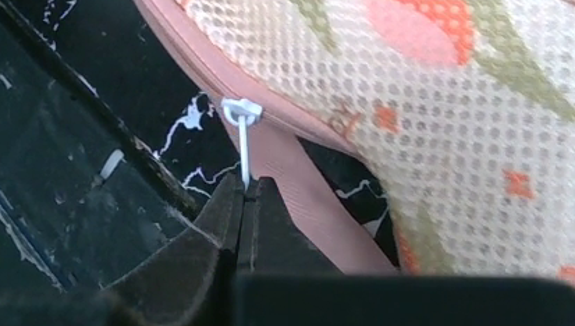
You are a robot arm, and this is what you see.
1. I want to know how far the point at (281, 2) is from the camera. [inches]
5.4in
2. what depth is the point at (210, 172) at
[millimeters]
227mm
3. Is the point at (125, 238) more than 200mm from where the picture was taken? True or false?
True
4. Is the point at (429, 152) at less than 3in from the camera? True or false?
False
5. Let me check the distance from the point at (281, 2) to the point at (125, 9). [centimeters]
12.7cm
